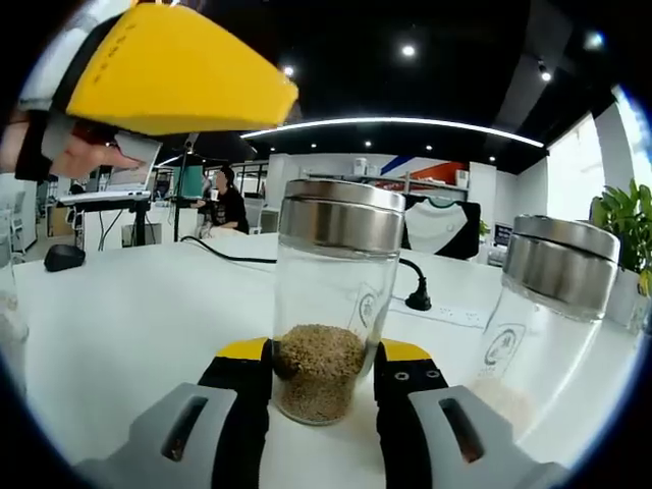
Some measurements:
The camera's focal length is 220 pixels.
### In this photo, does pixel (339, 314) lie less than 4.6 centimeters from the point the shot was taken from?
Nope.

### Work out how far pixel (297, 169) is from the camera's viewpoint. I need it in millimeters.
5449 millimeters.

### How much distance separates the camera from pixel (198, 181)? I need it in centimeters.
140.1 centimeters.

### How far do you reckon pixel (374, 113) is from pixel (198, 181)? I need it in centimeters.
351.6 centimeters.

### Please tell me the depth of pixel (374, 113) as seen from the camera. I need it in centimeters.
351.0 centimeters.

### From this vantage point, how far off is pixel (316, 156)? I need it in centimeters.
532.8 centimeters.

